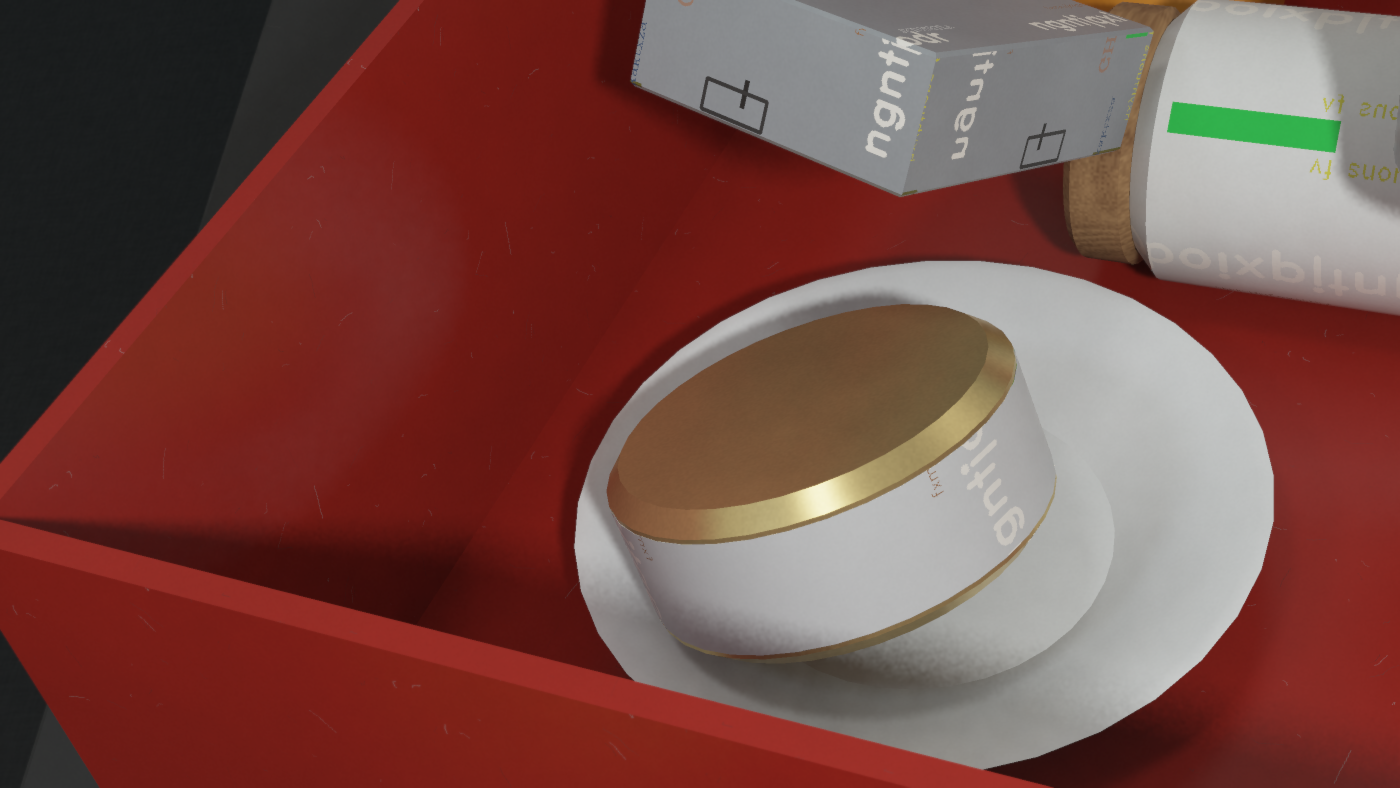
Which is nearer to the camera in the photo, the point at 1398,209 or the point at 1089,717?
the point at 1089,717

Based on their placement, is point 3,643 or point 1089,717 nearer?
point 1089,717

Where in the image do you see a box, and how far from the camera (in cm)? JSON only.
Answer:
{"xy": [902, 81], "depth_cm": 38.5}

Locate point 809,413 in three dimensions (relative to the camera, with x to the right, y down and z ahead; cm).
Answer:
(2.1, 0.4, 40.6)

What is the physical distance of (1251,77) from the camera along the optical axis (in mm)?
446

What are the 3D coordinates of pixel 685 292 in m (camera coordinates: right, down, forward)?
(-0.004, -0.025, 0.522)

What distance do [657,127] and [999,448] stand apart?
0.552 feet

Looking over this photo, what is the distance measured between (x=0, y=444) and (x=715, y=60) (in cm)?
135.9

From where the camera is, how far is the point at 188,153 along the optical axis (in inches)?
74.52

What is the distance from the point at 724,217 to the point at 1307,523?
17.5 centimetres

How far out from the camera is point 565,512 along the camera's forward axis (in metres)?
0.475

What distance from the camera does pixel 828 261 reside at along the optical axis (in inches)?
20.53

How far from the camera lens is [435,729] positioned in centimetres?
30.8

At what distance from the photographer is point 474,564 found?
1.537 feet

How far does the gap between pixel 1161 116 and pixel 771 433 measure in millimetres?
118

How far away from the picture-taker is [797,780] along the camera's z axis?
0.276 m

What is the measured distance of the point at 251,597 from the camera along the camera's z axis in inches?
12.18

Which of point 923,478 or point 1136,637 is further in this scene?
point 1136,637
